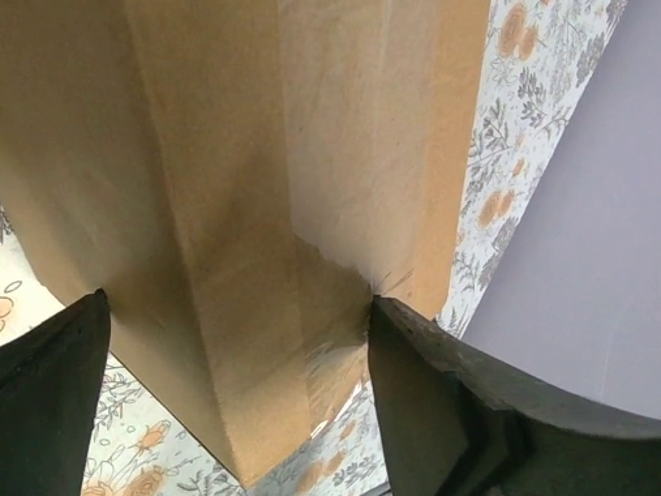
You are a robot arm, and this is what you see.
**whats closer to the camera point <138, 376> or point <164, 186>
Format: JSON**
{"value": "point <164, 186>"}

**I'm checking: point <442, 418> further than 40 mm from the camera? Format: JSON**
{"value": true}

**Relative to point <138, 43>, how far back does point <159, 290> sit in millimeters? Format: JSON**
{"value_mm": 38}

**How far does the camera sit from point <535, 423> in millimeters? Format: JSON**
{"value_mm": 67}

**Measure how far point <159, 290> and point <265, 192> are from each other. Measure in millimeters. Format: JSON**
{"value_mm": 29}

